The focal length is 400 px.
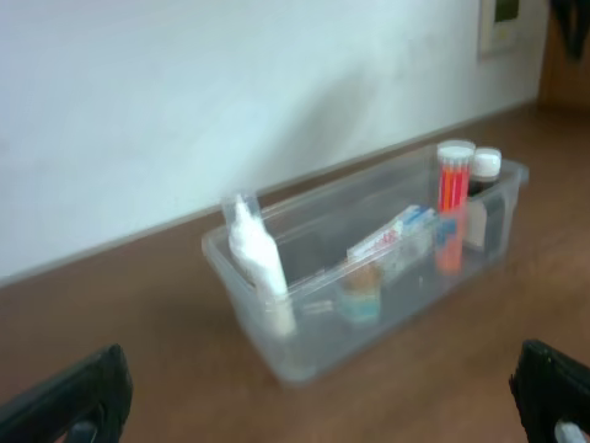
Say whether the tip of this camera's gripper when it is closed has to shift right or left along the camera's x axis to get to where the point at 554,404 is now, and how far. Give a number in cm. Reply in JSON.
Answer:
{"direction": "right", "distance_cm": 4.6}

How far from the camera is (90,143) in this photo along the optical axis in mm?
561

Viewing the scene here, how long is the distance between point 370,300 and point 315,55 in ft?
1.569

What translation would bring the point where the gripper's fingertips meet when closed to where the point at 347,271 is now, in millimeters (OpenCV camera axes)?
(33, 4, 204)

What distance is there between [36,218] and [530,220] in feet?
2.147

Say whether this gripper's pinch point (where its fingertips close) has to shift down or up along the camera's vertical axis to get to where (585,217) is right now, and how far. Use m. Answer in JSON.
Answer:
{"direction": "up", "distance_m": 0.039}

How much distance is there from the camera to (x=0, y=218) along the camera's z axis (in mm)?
546

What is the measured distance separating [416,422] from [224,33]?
0.553m

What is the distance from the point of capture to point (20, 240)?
1.854ft

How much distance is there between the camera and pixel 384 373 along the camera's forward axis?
0.327 metres

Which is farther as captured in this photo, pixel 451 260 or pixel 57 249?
pixel 57 249

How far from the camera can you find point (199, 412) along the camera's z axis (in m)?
0.326

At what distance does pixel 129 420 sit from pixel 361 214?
0.299m

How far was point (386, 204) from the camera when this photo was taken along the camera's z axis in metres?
0.474

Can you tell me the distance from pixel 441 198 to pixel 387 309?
4.96 inches

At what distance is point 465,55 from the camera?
0.815 m

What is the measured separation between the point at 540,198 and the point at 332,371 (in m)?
0.400

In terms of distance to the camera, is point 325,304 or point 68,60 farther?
point 68,60

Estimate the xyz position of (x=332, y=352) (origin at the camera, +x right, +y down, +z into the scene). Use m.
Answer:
(0.032, 0.111, 0.336)

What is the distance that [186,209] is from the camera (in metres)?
0.658

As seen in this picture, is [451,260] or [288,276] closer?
[451,260]

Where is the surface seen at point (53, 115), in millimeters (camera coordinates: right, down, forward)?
(-308, -136, 531)

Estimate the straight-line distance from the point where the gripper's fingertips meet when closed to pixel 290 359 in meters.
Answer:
0.234

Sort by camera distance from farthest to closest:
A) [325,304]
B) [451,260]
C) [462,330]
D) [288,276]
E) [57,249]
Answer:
[57,249], [288,276], [451,260], [462,330], [325,304]

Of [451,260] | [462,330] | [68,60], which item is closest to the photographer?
[462,330]

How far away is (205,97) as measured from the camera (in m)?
0.609

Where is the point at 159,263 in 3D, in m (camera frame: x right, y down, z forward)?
(-0.178, 0.056, 0.542)
